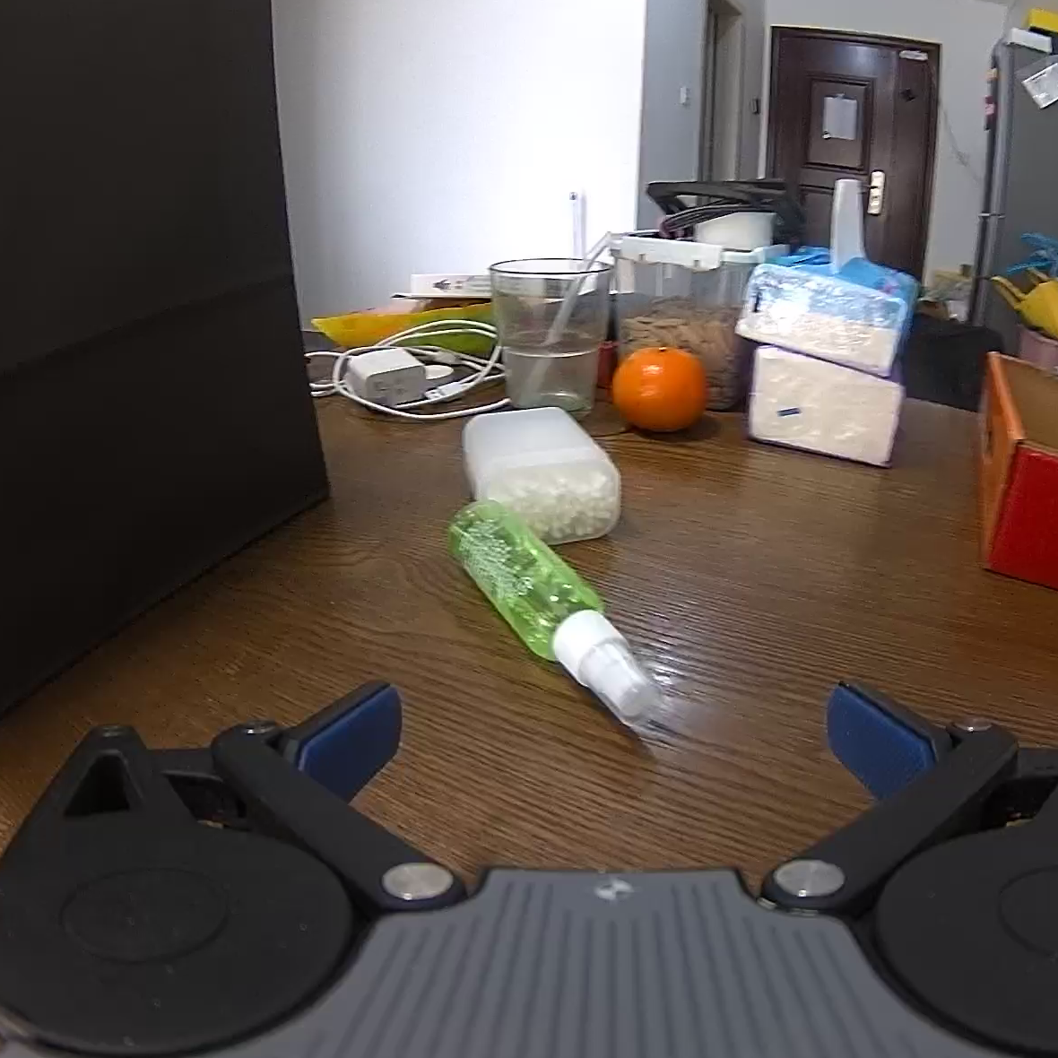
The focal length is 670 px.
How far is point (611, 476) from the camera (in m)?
0.320
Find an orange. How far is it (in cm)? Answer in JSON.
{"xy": [656, 390], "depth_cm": 42.7}
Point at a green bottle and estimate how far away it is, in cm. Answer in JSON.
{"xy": [552, 609], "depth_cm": 23.3}
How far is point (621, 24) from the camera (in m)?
2.127
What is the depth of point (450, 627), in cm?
26.3
